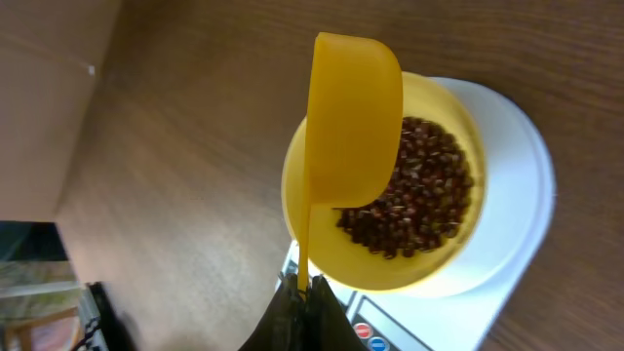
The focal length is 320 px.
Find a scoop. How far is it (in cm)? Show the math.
Position in the image: (356, 84)
Endpoints: (304, 161), (392, 167)
Span in pixels = sqrt((392 - 304)^2 + (167 - 161)^2) = 88 px
Actual span: about 2.8 cm
Distance from the camera = focal length * actual span / span in pixels = 320 * 2.8 / 88 = 10.2 cm
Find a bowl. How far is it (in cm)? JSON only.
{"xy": [358, 268], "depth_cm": 18.7}
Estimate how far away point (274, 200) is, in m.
0.328
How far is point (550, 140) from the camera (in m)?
0.193
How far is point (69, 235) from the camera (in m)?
0.696
